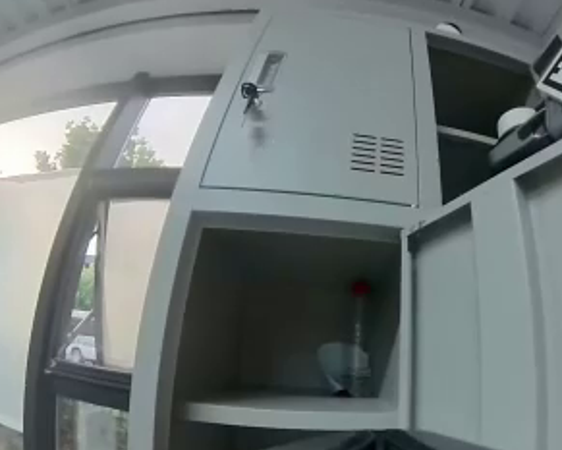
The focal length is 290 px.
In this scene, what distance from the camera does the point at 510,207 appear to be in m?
0.172

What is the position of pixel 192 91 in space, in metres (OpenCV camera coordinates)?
(-0.497, -0.720, 1.620)

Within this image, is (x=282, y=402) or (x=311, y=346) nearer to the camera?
(x=282, y=402)

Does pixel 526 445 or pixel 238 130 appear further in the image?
pixel 238 130

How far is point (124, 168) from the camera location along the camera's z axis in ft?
4.497

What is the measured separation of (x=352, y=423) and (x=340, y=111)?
0.399 m

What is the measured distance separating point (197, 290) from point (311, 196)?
0.179 meters

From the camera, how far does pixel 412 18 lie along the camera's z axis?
1.188 metres

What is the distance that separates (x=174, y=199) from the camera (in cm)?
35.9

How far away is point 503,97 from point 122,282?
1465 millimetres

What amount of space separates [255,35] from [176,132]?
1127 mm

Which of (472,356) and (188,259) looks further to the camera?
(188,259)

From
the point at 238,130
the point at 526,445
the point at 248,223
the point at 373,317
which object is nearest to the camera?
the point at 526,445

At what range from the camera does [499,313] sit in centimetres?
15.6

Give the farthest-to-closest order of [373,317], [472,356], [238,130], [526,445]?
[373,317]
[238,130]
[472,356]
[526,445]

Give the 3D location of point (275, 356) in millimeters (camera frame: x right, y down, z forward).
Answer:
(-23, 287, 615)

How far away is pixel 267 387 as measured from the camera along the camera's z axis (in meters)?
0.579

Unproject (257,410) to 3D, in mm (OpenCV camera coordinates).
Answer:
(-36, 201, 290)

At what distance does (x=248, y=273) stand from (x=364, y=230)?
1.101 feet

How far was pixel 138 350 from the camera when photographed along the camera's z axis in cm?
28.3

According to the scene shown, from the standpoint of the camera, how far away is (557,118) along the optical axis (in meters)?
0.209

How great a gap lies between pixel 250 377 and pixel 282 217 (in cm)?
44.0

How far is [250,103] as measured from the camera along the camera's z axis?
38.8cm
